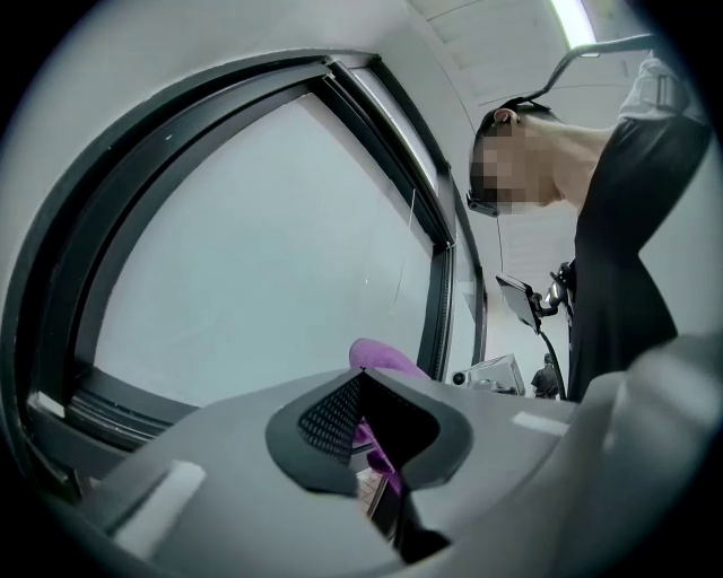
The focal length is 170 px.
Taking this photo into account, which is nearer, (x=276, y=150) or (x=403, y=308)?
(x=276, y=150)

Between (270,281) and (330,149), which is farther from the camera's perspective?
(330,149)

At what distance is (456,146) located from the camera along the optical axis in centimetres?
92.1

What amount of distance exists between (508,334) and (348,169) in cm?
273.1

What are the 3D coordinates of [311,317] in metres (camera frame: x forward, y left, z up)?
(0.311, 0.097, -0.057)

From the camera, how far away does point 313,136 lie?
31.5 centimetres

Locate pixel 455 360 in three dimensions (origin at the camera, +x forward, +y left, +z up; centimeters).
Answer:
(108.9, -67.3, -52.8)

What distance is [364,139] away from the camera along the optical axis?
1.349ft

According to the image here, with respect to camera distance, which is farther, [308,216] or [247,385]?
[308,216]

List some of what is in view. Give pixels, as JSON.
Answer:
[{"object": "cloth", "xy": [382, 357]}]

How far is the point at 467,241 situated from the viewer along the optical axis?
5.605ft

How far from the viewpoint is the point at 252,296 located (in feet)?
0.775

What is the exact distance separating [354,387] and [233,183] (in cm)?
32.4

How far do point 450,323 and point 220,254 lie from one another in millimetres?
764

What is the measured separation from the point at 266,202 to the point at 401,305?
46.5cm

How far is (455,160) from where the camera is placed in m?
1.035

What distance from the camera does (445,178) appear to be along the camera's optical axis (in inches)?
38.94

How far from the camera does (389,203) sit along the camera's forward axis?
52.4cm
